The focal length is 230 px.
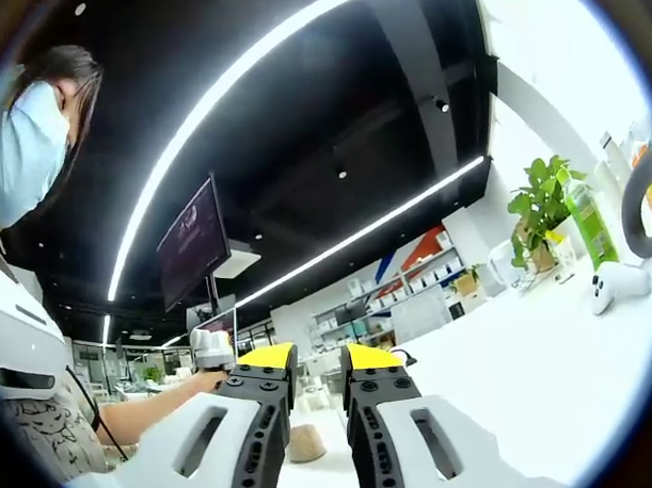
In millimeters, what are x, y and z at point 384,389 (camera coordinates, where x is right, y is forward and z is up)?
(21, 64, -50)

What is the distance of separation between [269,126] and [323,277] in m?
4.202

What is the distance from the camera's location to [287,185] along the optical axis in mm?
2891

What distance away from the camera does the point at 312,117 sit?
2.160 meters

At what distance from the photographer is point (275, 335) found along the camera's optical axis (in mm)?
5555

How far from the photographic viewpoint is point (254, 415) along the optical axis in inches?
1.92

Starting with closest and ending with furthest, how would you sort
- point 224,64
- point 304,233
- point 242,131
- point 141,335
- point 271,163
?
point 224,64
point 242,131
point 271,163
point 304,233
point 141,335

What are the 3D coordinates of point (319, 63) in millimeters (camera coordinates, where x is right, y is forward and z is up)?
(-47, 1620, 1709)

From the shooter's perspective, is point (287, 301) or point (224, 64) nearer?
point (224, 64)

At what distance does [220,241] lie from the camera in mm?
692

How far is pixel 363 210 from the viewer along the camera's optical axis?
389.2cm

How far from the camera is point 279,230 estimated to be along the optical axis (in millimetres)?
3622

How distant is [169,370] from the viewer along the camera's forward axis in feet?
13.442

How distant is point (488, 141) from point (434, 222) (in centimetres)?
261.8

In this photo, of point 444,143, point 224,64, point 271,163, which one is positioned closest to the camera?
point 224,64

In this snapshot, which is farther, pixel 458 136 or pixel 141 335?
pixel 141 335

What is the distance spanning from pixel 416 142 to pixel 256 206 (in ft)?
8.178

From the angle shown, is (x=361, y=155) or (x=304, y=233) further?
(x=304, y=233)

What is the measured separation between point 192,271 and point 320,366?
125.32 inches

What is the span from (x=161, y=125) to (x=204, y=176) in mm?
851

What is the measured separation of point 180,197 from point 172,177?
1.118 ft

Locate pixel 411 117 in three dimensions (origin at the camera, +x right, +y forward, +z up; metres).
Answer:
(1.130, 2.466, 1.654)

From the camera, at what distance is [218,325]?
2.435 feet
